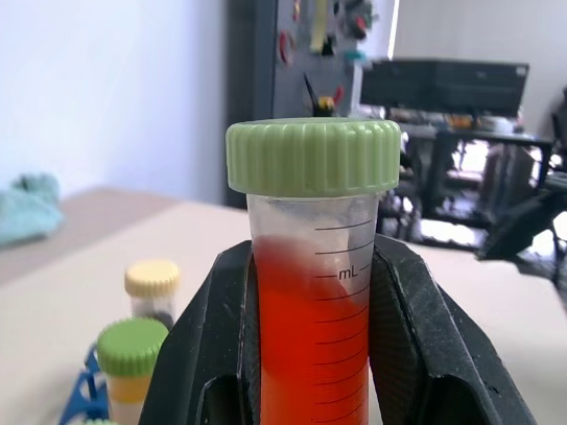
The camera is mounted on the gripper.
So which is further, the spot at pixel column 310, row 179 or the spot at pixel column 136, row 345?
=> The more distant is the spot at pixel column 136, row 345.
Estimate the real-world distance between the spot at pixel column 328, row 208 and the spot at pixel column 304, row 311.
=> Estimated: 0.021 m.
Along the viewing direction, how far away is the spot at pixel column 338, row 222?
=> I'd say 0.075 m.
